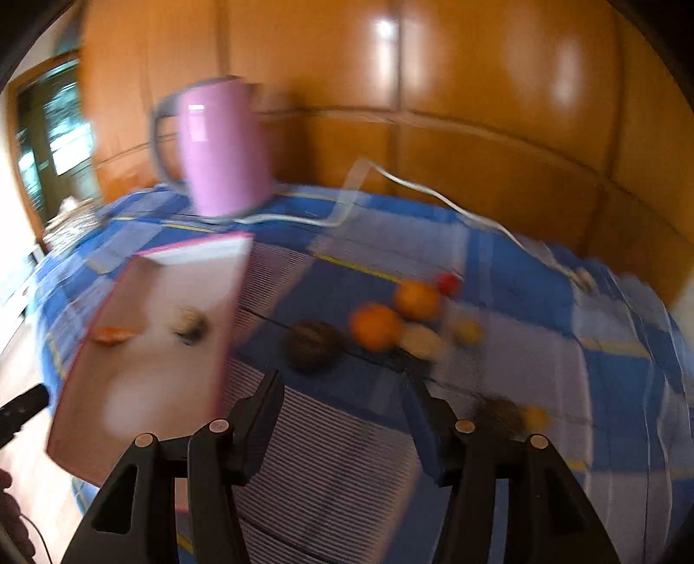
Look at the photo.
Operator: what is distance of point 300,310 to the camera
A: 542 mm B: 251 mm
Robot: B
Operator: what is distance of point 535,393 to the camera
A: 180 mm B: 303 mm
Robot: A
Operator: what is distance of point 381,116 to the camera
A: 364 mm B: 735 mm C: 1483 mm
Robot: A
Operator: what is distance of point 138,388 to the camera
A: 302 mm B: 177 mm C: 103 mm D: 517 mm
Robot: B
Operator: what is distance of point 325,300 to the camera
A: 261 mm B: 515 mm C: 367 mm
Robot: A
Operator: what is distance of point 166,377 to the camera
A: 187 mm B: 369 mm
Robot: A
